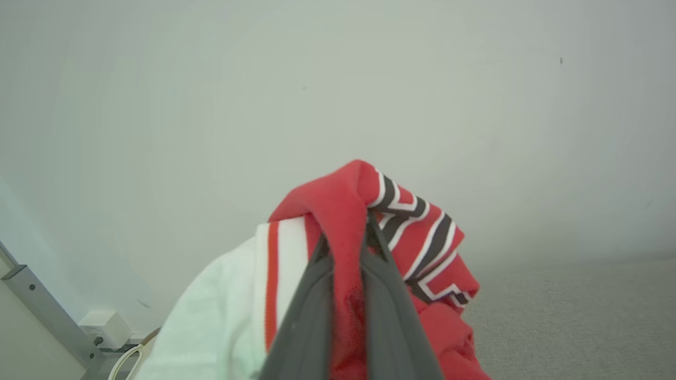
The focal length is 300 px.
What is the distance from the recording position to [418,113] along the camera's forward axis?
39.0cm

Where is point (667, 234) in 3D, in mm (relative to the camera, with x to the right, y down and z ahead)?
(501, 69, 414)

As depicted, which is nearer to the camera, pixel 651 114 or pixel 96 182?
pixel 651 114

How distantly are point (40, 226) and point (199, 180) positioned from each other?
1.206 ft

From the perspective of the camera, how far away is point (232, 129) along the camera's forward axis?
1.410 feet

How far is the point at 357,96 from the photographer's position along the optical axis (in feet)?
1.283

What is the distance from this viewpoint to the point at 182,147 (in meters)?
0.451

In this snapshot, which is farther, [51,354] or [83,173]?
[51,354]

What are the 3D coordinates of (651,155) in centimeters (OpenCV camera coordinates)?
(42.5, -4.6, 37.3)

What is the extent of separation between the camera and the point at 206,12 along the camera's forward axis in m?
0.371

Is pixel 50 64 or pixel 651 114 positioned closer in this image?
pixel 651 114

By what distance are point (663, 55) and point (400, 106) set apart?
32.3cm

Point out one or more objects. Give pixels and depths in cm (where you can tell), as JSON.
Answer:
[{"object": "metal frame bar", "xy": [44, 306], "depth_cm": 56.9}, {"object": "white box", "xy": [105, 327], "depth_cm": 61.9}, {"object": "garment", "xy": [340, 202]}]

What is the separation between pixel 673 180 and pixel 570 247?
163mm

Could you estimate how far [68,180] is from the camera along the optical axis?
1.640 feet

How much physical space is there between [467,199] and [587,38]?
24.2 cm

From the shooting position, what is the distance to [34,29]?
1.312 ft

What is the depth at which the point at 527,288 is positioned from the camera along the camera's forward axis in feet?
1.100
